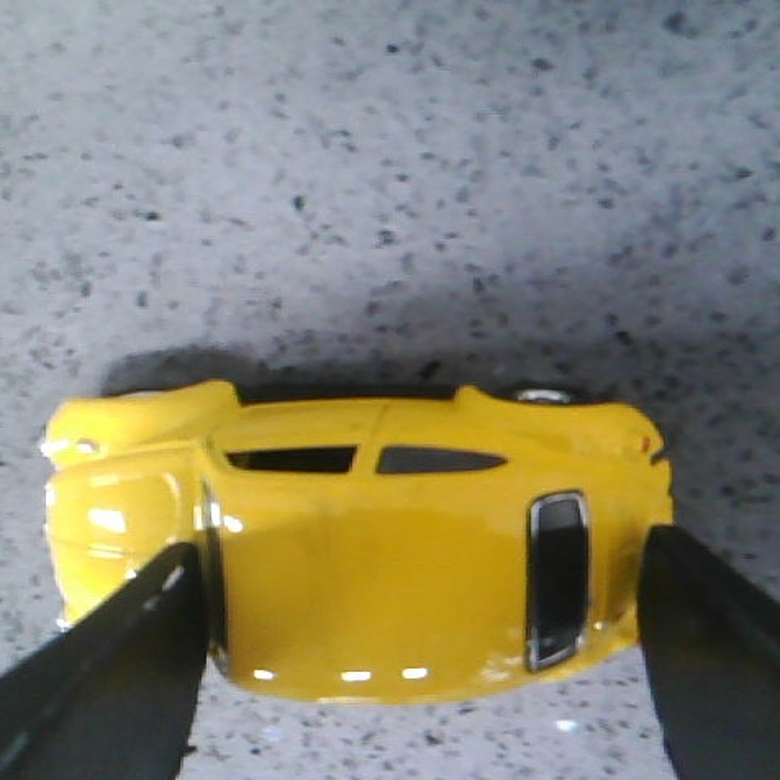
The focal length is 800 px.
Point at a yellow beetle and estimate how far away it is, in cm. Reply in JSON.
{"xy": [403, 549], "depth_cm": 10.7}
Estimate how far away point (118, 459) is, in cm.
12.0
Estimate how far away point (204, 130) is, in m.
0.14
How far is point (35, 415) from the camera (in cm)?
15.3
